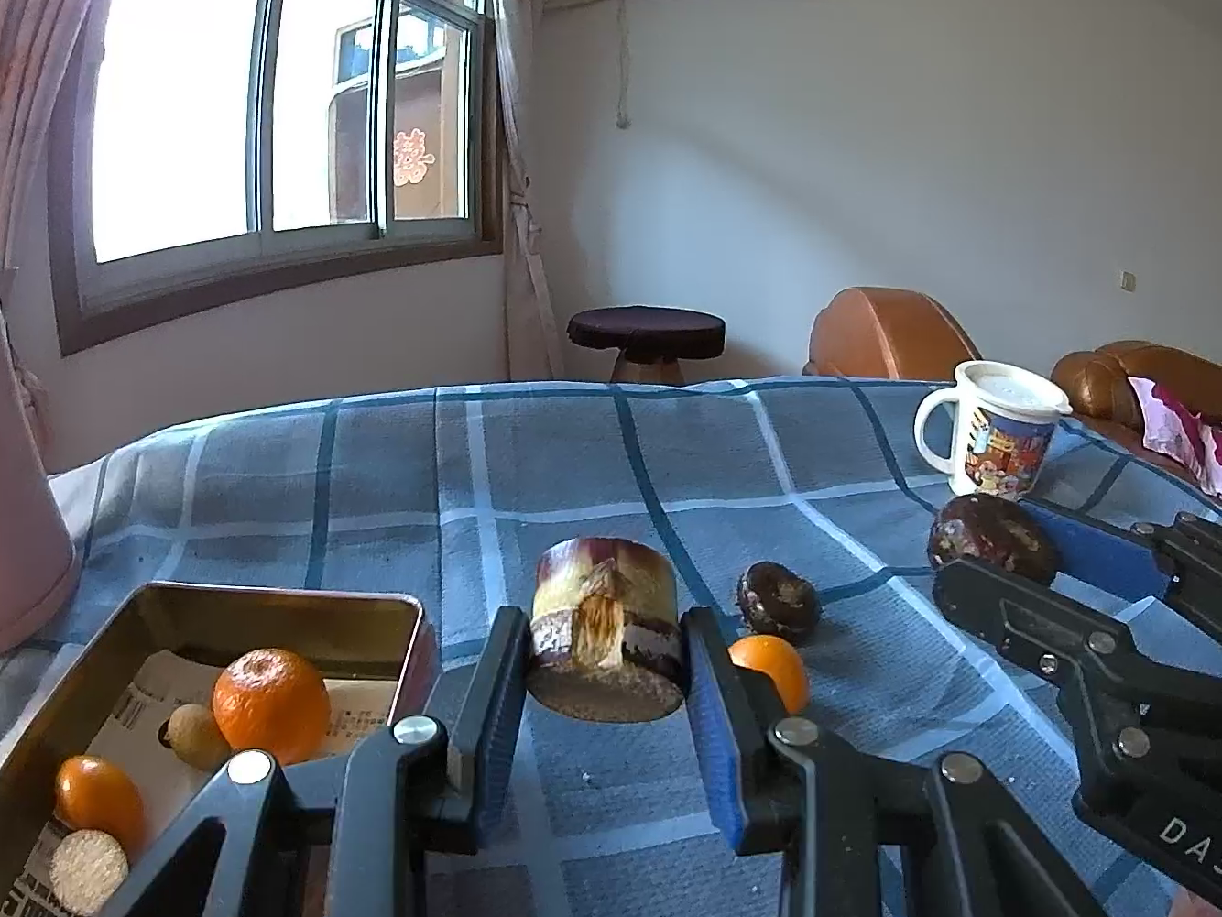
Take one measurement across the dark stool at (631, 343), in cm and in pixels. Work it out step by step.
Physical size ~ 58.7 cm
Opposite edges: (570, 339), (723, 350)
Size in the image = sqrt((723 - 570)**2 + (350 - 339)**2) = 153 px
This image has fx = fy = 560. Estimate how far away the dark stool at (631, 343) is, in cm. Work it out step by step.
Distance = focal length * physical size / size in the image = 560 * 58.7 / 153 = 214.8 cm
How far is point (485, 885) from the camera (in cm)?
13.7
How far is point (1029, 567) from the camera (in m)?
0.111
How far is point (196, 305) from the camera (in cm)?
95.7
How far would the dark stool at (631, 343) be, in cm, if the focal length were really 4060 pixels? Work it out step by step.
Distance = focal length * physical size / size in the image = 4060 * 58.7 / 153 = 1557.7 cm
